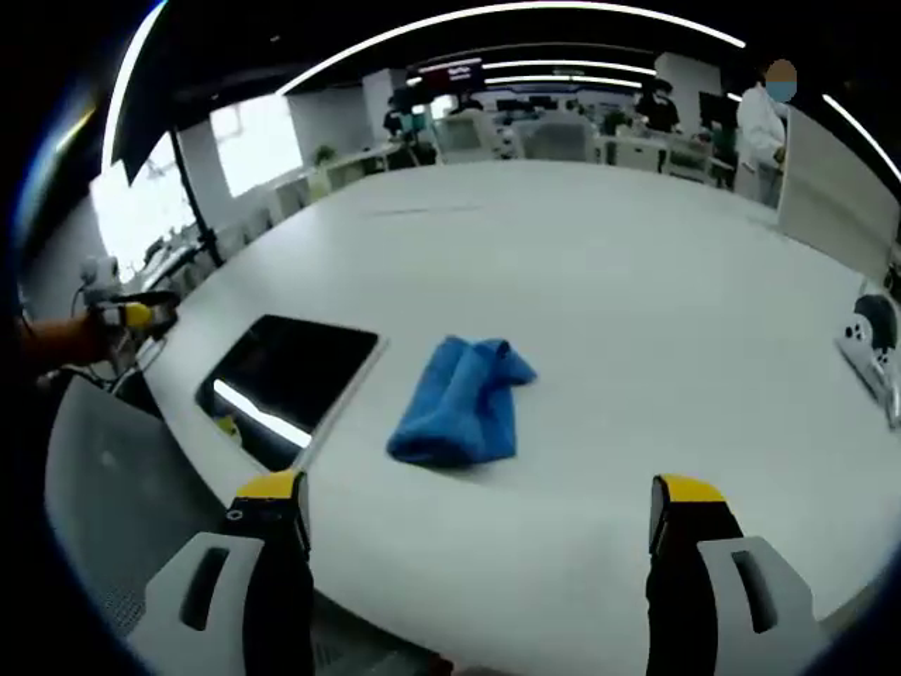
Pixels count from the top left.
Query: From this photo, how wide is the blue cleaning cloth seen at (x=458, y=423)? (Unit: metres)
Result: Close to 0.072 m.
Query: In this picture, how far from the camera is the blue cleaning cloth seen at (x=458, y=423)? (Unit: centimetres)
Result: The camera is 16.2 cm from the blue cleaning cloth seen at (x=458, y=423).
